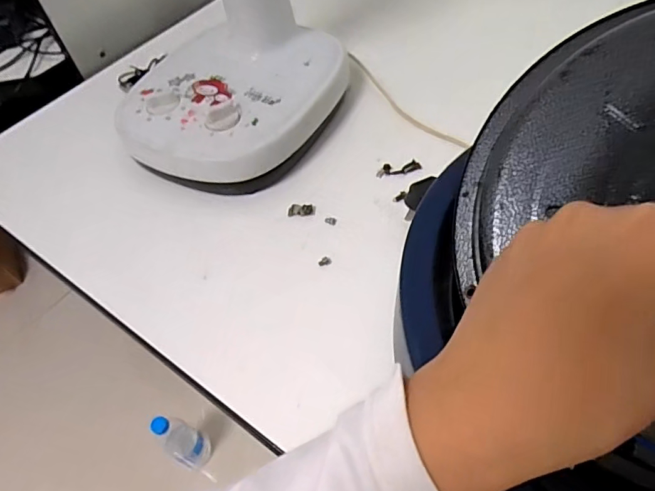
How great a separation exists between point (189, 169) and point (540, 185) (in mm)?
258

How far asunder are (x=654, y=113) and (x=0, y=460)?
159.6 centimetres

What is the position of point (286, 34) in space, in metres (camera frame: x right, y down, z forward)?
(-0.039, -0.204, 0.440)

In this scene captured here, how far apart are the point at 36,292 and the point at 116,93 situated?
0.935 metres

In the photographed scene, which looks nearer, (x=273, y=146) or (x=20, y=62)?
(x=273, y=146)

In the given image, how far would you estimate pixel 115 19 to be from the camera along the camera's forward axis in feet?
1.910

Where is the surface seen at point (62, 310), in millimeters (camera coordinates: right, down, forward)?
(-711, 174, 1230)

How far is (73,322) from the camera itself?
1.270 metres

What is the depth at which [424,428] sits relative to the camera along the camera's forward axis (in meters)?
0.142

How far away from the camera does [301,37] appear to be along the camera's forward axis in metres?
0.451

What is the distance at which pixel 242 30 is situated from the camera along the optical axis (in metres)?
0.424

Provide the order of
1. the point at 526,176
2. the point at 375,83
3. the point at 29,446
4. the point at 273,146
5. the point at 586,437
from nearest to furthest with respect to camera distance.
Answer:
the point at 586,437 → the point at 526,176 → the point at 273,146 → the point at 375,83 → the point at 29,446

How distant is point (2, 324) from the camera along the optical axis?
3.823 feet

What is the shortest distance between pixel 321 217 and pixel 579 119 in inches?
8.00

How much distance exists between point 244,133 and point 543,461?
0.318 metres

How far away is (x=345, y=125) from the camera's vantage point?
0.446 meters

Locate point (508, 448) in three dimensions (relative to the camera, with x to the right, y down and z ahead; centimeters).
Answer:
(5.2, 5.8, 13.0)

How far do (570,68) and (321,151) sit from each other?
0.229 meters

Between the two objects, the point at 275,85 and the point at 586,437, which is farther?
the point at 275,85

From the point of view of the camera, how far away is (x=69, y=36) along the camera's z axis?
539mm

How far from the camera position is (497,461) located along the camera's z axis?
13.2 centimetres

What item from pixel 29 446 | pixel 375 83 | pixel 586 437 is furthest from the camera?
pixel 29 446

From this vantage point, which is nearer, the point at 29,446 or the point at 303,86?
the point at 303,86
